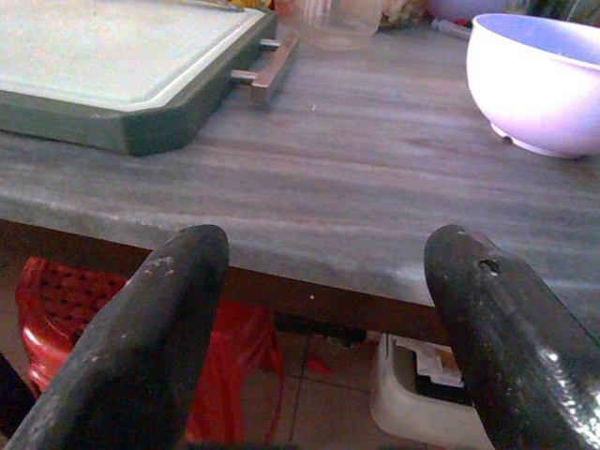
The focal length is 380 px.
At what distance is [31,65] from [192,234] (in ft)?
0.648

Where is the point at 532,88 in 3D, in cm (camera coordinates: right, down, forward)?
(12.8, -7.6, 20.5)

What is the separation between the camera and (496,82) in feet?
0.723

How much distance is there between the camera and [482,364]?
0.229 feet

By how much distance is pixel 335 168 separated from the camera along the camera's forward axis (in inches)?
8.00

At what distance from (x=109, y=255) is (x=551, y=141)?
0.813ft

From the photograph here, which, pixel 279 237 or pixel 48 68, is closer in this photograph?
pixel 279 237

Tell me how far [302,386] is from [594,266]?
0.754 meters

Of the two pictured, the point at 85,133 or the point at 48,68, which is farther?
the point at 48,68

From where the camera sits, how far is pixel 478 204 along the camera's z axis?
0.632ft

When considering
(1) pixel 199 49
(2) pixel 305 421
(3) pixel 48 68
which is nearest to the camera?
(3) pixel 48 68

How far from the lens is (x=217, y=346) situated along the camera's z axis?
427mm

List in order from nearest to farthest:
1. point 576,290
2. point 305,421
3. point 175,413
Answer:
point 175,413 < point 576,290 < point 305,421

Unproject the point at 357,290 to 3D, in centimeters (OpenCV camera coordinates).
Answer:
(2.4, 2.6, 15.6)

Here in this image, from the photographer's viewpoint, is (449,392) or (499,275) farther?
(449,392)

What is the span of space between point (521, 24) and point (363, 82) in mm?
123

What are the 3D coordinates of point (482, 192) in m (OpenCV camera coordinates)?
(0.098, -0.018, 0.202)

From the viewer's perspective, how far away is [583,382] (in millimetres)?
53

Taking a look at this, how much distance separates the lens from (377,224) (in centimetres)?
17.1

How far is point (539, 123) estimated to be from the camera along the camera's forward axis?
216 millimetres

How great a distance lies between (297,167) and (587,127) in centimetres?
16.2

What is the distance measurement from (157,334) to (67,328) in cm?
42.5

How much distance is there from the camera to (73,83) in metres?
0.201
